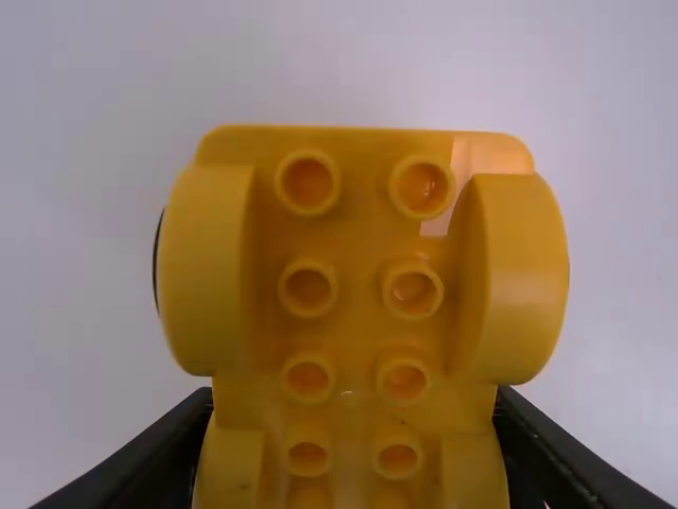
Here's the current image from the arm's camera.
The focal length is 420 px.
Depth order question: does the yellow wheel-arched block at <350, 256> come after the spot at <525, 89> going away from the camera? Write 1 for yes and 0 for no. 0
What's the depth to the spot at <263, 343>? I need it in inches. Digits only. 2.8
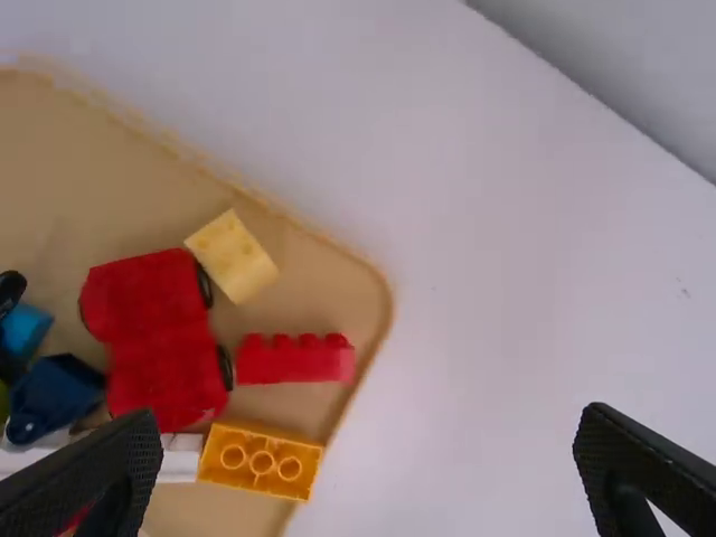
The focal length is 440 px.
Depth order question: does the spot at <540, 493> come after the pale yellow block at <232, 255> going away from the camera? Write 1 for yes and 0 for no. 1
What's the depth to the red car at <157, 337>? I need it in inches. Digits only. 8.9
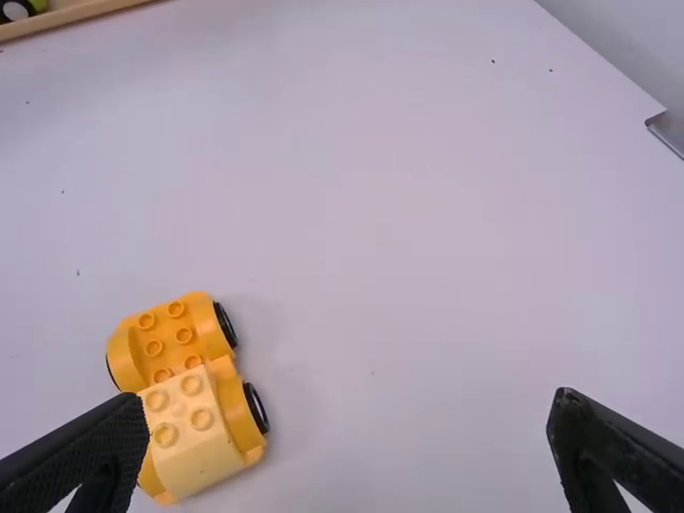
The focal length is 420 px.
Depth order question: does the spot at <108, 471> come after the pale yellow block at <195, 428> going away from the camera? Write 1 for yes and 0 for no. 0
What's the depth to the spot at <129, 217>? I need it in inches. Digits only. 10.8
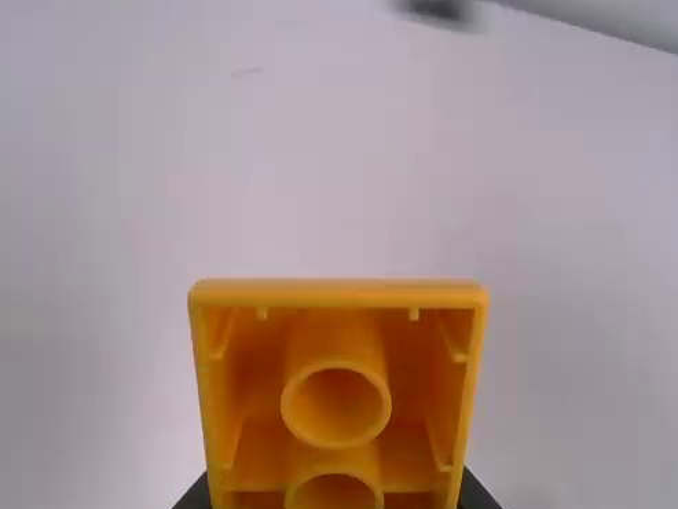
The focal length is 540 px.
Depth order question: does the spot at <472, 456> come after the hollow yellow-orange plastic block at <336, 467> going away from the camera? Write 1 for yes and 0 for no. 1
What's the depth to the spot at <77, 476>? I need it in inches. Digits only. 8.9
